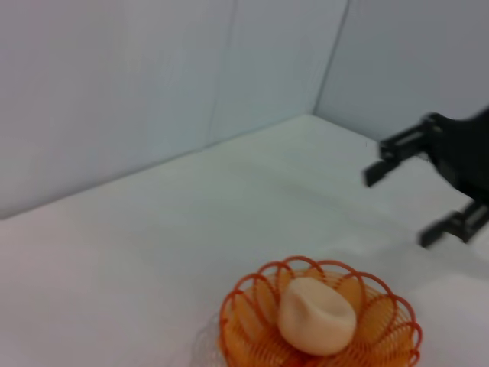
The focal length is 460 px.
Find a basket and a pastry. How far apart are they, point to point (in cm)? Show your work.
Basket: at (242, 308), depth ~ 34.1 cm
Pastry: at (316, 314), depth ~ 33.1 cm
Offset across the image ~ 5.2 cm
Depth offset = 34.1 - 33.1 = 1.0 cm
Straight-line distance = sqrt(offset across the image**2 + depth offset**2) = sqrt(5.2**2 + 1.0**2) = 5.3 cm
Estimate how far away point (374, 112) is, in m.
0.897
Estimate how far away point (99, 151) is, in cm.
50.3
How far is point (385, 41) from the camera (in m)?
0.848
